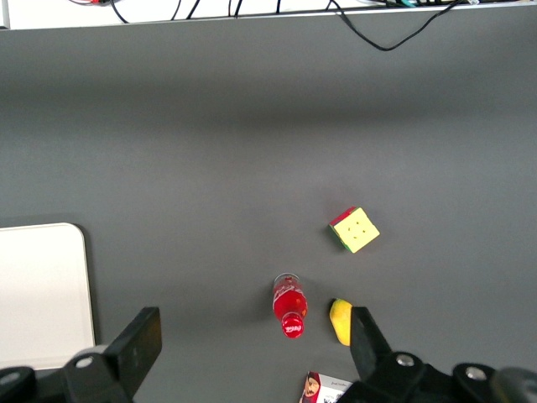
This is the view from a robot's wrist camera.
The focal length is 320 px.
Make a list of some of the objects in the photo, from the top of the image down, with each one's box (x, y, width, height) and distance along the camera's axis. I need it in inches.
- yellow cube: [330, 207, 50, 46]; 21.3 in
- white tray: [0, 223, 95, 146]; 23.4 in
- red soda bottle: [273, 273, 34, 65]; 18.0 in

